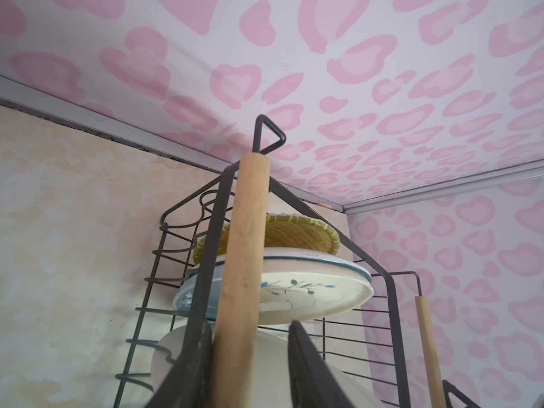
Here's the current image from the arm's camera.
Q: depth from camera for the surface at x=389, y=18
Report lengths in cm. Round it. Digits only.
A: 21
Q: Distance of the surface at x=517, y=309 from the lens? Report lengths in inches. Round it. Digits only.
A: 23
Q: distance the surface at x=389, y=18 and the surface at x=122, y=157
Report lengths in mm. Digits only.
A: 297
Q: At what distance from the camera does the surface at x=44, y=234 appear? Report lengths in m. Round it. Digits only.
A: 0.18
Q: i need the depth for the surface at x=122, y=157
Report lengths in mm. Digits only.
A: 251
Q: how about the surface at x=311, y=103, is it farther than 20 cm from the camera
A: yes
